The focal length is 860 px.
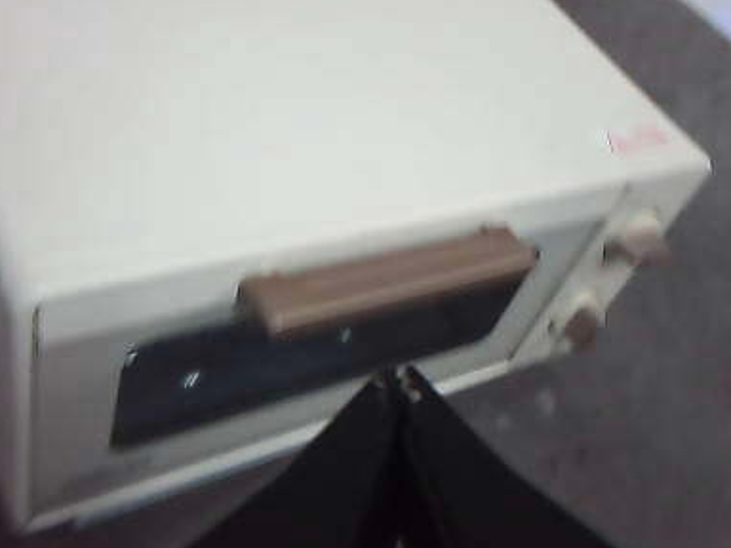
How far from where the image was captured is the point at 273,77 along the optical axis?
1.346ft

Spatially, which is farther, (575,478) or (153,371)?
(575,478)

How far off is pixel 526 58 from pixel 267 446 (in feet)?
0.86

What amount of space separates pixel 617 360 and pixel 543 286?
0.591ft

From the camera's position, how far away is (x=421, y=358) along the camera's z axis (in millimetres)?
502

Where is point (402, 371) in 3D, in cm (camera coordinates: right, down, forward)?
(0.6, 1.5, 13.3)

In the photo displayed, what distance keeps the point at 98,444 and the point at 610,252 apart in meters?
0.29

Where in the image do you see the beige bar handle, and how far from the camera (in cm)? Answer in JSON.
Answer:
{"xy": [389, 280], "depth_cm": 35.8}

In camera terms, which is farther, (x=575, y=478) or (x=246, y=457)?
(x=575, y=478)

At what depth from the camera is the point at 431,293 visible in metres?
0.37

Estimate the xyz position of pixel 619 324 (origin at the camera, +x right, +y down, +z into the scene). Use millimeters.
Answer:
(199, 39, 673)

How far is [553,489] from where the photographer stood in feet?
1.80

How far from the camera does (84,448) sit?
389 millimetres

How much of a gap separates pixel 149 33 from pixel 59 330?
0.537ft

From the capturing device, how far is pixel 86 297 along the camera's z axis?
0.999 ft

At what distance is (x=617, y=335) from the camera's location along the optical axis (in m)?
0.66

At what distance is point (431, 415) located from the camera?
11.1 cm

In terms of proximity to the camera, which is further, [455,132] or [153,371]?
[455,132]
